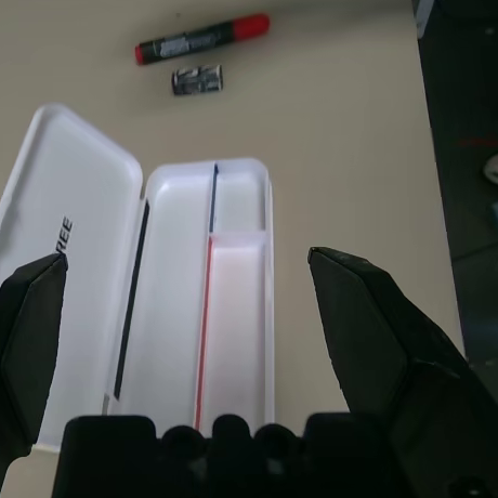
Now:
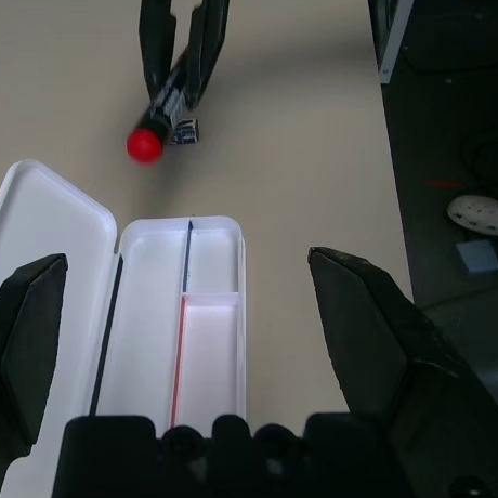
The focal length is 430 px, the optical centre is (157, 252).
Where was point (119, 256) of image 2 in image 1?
[145, 201]
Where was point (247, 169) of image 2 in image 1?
[273, 113]
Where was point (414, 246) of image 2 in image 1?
[445, 206]
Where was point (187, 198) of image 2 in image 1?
[212, 145]
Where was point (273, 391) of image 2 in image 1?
[301, 326]
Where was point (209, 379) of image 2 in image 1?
[237, 316]
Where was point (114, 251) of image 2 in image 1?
[140, 198]
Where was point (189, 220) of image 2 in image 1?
[215, 164]
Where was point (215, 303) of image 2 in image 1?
[243, 244]
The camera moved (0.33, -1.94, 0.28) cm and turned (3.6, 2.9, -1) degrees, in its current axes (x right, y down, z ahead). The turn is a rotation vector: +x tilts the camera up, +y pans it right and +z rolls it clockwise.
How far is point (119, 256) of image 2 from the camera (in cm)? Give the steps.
Match in image 1: (145, 201)
Lens distortion: small
Without the rotation = (145, 201) rotated by (-3.6, -2.9, 1) degrees = (124, 228)
Parallax in y = 228 - 256 = -28 px
Pixels from centre = 228 - 252 = -24 px
Depth = (focal length × move down - pixels from centre × move ahead) / parallax = (430 × (-1.94) - (-24) × 0.28) / (-28) = (-834.2 - (-6.72)) / (-28) = -827.48 / (-28) = 29.6 cm
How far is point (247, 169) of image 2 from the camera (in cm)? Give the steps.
Match in image 1: (273, 113)
Lens distortion: small
Without the rotation = (273, 113) rotated by (-3.6, -2.9, 1) degrees = (250, 146)
Parallax in y = 146 - 169 = -23 px
Pixels from centre = 146 - 252 = -106 px
Depth = (focal length × move down - pixels from centre × move ahead) / parallax = (430 × (-1.94) - (-106) × 0.28) / (-23) = (-834.2 - (-29.68)) / (-23) = -804.52 / (-23) = 35.0 cm
